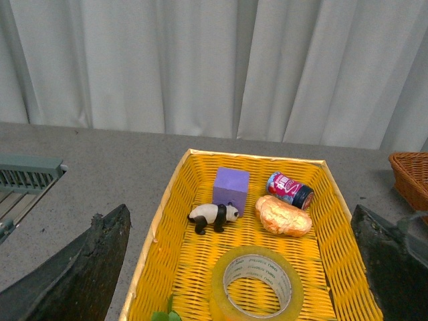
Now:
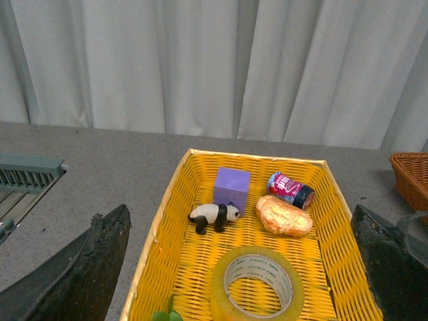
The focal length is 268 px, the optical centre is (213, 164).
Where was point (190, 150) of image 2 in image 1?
[189, 150]
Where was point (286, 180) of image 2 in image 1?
[285, 180]
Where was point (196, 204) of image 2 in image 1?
[196, 205]
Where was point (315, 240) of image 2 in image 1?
[315, 240]
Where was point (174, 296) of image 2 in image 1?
[174, 296]
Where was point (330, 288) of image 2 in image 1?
[329, 288]
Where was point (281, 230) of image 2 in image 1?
[280, 230]
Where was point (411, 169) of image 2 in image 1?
[410, 169]
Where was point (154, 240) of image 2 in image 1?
[154, 240]
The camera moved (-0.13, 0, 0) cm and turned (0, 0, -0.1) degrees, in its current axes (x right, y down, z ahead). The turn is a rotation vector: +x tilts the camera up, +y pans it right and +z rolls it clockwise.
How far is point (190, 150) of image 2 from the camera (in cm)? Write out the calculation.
Same point in image 1: (189, 150)
Lens distortion: small
Without the rotation = (189, 150) rotated by (0, 0, 0.1) degrees = (189, 150)
Disparity in x = 189 - 190 = -1 px, too small to triangulate
Depth by eye: about 56.2 cm
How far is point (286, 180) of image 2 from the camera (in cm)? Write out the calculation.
Same point in image 1: (285, 180)
Lens distortion: small
Without the rotation = (285, 180) rotated by (0, 0, 0.1) degrees = (285, 180)
Disparity in x = 285 - 286 = -1 px, too small to triangulate
Depth by eye: about 49.2 cm
